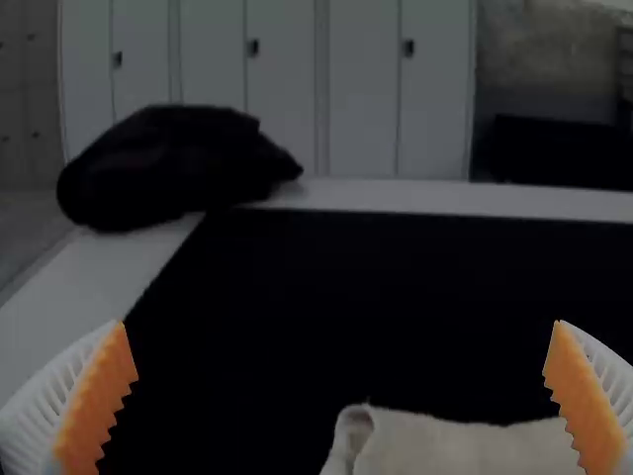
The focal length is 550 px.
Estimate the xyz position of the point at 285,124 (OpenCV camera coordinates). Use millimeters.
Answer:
(-393, -808, 3499)

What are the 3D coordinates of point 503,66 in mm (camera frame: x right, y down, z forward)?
(1205, -1369, 3783)

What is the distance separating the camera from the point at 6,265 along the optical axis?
2.419m

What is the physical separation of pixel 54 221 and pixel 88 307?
9.792ft

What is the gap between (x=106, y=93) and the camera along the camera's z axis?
3.446 metres

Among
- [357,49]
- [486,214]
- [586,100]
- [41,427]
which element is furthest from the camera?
[586,100]

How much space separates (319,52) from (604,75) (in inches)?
91.55

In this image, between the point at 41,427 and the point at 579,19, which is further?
the point at 579,19

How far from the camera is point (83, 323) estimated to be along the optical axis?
554mm

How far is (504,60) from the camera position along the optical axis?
148.19 inches

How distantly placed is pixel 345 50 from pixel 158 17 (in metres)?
1.325

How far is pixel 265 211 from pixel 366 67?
2.700 metres

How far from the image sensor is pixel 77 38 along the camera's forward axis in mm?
3275

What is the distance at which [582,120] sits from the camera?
12.842 ft

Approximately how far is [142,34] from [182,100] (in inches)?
23.28

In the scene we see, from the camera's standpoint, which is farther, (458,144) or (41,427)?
(458,144)

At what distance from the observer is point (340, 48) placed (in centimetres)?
328.9

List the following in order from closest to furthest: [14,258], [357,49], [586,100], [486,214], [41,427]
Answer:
[41,427]
[486,214]
[14,258]
[357,49]
[586,100]

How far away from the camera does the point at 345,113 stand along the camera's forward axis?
3454 millimetres

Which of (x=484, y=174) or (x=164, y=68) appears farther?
(x=484, y=174)

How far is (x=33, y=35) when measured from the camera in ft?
10.874

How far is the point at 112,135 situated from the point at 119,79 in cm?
293.0

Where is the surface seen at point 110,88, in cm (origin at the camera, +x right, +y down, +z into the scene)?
(-168.9, -114.0, 342.9)
